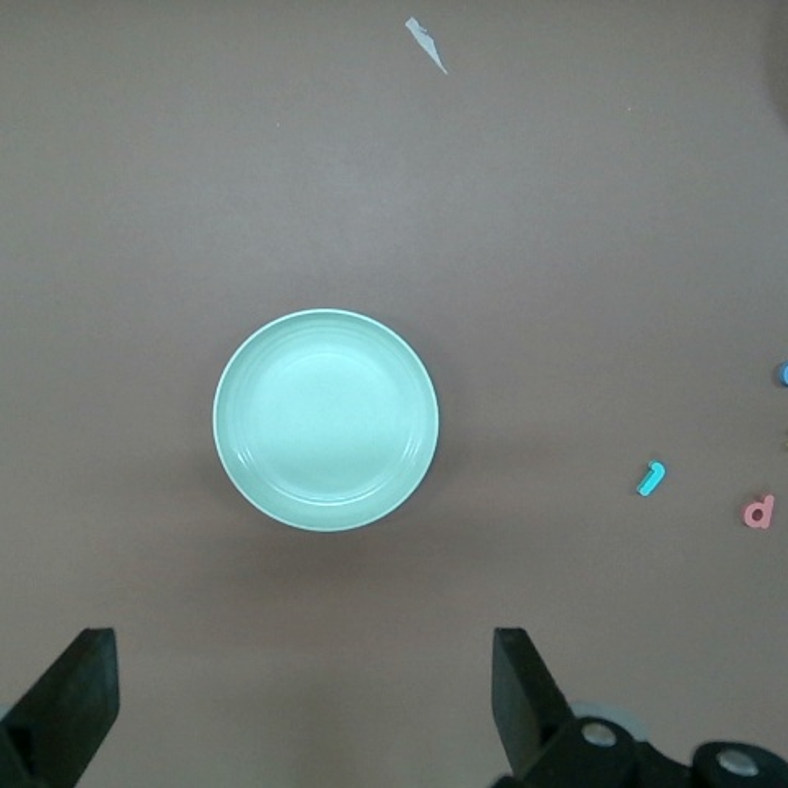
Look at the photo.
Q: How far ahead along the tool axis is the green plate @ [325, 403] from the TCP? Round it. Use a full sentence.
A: Counting only the direction the gripper points, the green plate @ [325, 403] is ahead of the jaw tips by 16 in.
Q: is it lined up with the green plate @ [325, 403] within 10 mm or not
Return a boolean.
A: false
